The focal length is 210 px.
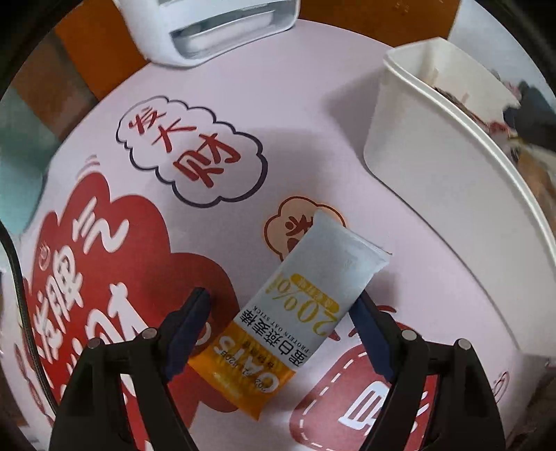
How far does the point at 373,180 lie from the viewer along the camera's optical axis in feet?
0.472

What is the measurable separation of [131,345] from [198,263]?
0.244 ft

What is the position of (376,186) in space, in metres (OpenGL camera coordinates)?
(0.073, 0.036, -0.142)

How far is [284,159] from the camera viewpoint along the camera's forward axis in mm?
151

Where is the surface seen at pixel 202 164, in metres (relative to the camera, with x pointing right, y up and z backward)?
(-0.057, 0.055, -0.153)

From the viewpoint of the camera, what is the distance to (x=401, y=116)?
0.081 m

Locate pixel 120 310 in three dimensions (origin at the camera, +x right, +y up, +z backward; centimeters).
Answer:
(-11.5, -5.6, -12.0)

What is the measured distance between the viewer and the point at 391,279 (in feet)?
0.400

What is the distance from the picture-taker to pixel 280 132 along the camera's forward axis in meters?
0.161

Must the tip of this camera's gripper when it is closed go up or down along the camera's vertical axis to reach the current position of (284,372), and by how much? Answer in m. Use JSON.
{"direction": "down", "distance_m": 0.034}

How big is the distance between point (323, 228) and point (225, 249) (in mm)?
62

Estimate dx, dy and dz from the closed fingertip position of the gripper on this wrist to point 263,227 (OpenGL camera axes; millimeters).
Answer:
(-8, 40, -5)

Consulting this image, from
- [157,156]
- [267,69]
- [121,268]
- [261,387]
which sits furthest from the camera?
[267,69]

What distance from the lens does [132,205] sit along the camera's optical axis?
146 mm

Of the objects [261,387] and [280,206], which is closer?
[261,387]

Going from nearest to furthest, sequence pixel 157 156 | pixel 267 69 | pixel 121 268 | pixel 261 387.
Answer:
1. pixel 261 387
2. pixel 121 268
3. pixel 157 156
4. pixel 267 69

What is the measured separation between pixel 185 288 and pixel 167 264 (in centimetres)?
2.1

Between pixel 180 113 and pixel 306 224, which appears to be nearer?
pixel 306 224

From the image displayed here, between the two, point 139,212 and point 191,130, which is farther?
point 191,130

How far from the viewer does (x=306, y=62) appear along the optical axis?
7.94 inches

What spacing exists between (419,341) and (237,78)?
274 millimetres

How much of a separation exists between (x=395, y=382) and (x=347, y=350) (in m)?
0.065

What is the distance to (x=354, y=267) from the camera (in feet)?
0.351

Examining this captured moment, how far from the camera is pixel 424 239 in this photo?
5.07 inches

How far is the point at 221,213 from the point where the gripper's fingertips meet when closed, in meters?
0.062

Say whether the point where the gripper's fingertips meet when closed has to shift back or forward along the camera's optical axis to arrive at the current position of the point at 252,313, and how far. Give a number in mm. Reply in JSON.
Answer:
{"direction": "back", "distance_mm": 28}

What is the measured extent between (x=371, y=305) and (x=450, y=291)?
0.280 feet
